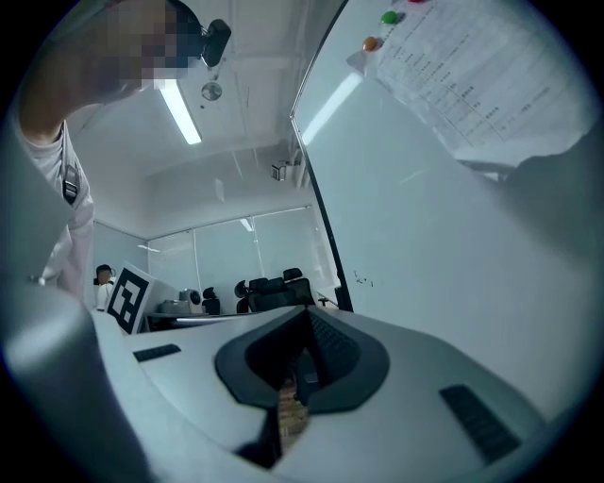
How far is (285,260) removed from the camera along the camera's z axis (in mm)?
2449

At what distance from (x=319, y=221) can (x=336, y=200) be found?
244.3 cm

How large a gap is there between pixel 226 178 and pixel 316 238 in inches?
84.58

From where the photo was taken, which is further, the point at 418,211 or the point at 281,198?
the point at 281,198

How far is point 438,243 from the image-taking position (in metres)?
0.124

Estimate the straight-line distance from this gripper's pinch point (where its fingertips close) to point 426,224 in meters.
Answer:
0.164

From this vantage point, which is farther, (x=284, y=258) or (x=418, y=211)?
(x=284, y=258)

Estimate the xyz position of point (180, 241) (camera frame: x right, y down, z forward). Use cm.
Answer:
(-233.7, 3.8, 215.8)

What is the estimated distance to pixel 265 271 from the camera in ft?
7.729

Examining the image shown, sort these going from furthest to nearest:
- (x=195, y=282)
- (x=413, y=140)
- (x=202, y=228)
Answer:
(x=202, y=228)
(x=195, y=282)
(x=413, y=140)

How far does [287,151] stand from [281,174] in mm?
662

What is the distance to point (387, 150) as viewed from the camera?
0.156m

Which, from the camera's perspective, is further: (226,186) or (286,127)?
(226,186)

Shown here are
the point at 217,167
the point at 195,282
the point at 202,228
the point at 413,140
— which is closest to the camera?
the point at 413,140

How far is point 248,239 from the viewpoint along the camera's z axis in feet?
7.912

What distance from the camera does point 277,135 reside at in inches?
90.72

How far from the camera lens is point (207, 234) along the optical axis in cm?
228.4

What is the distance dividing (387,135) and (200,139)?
2037mm

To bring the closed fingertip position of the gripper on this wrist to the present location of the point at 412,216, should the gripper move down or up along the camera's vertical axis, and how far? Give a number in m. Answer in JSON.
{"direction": "up", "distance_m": 0.081}

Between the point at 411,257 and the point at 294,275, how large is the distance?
7.384 ft

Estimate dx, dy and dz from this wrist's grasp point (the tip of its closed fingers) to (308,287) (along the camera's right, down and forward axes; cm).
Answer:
(4.6, 73.3, 218.4)

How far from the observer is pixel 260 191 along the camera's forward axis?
2.602 metres

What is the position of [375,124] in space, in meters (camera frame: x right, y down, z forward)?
(0.099, -0.165, 0.159)

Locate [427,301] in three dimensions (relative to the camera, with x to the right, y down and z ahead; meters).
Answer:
(0.154, 0.078, 0.140)

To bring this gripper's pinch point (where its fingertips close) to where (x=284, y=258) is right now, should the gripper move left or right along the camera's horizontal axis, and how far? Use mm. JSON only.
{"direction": "left", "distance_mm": 364}

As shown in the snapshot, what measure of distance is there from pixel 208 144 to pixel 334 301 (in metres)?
3.286

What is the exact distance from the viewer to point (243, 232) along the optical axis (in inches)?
95.16
